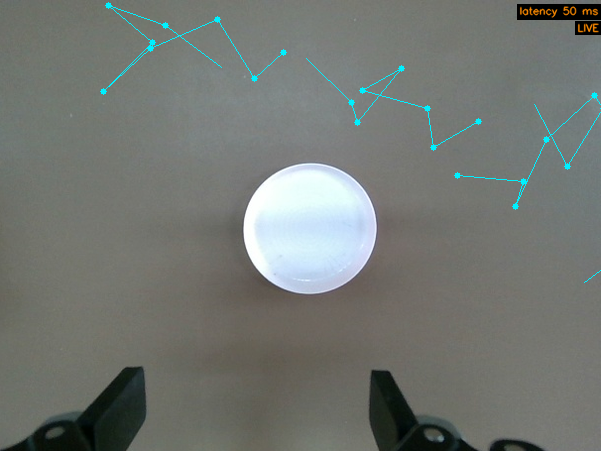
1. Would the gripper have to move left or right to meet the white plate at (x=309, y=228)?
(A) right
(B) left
A
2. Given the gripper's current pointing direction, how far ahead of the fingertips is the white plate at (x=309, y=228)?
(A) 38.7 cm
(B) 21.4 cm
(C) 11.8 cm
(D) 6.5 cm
A
